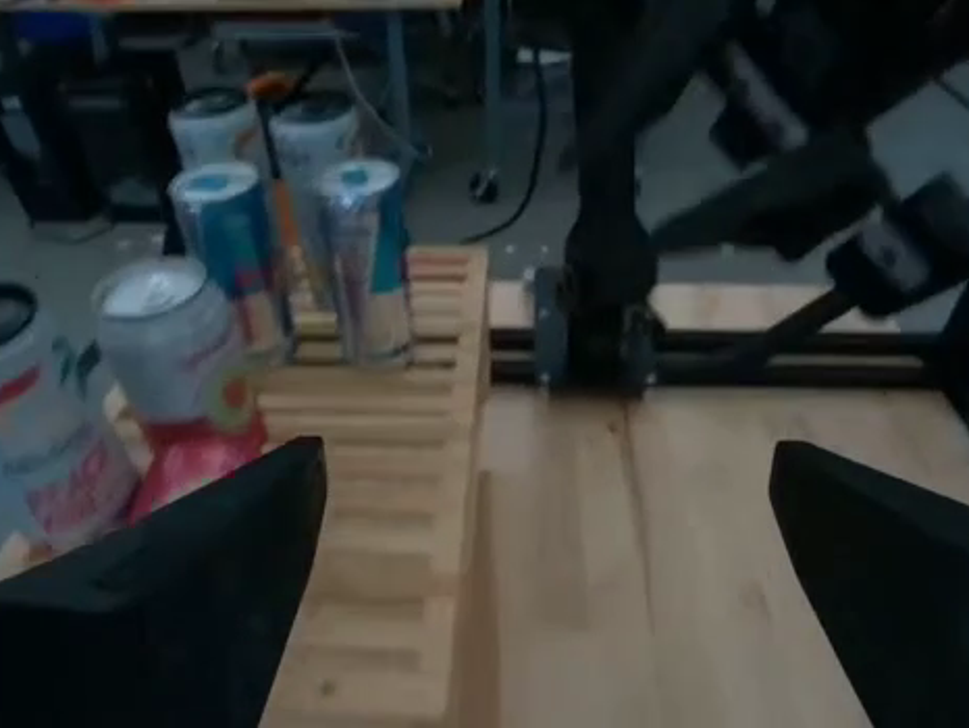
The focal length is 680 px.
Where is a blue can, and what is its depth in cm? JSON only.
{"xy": [217, 190], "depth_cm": 40.0}
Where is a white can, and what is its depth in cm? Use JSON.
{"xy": [217, 121], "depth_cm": 44.3}
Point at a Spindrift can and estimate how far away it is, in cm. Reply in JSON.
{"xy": [360, 184], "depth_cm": 40.1}
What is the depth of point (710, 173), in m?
3.099
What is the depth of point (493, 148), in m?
2.875
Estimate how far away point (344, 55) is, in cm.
342.9
